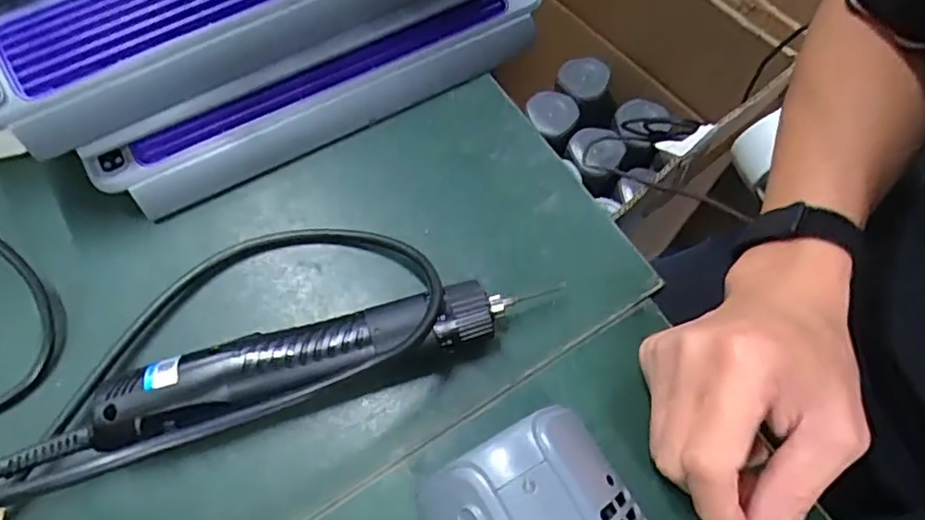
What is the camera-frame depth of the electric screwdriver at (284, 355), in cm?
31.6
